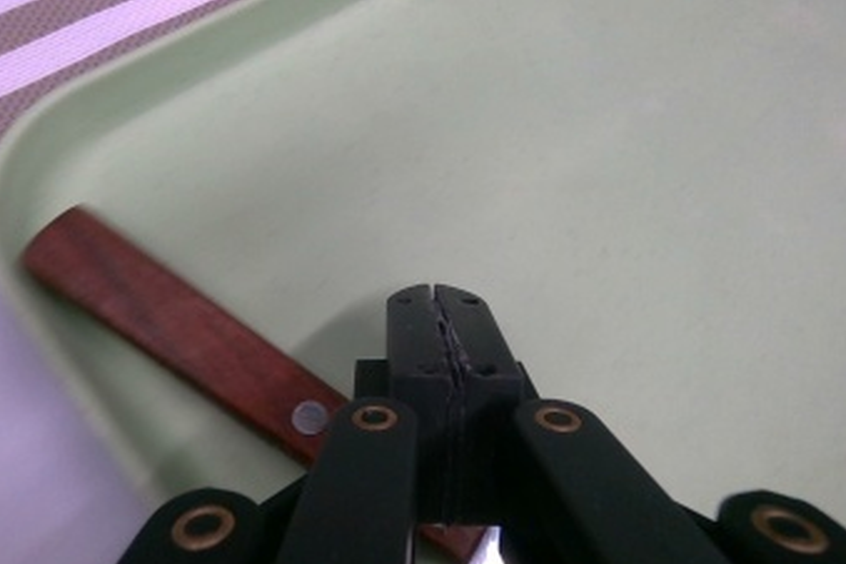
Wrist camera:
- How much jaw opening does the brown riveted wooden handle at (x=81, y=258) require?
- Approx. 1.5 centimetres
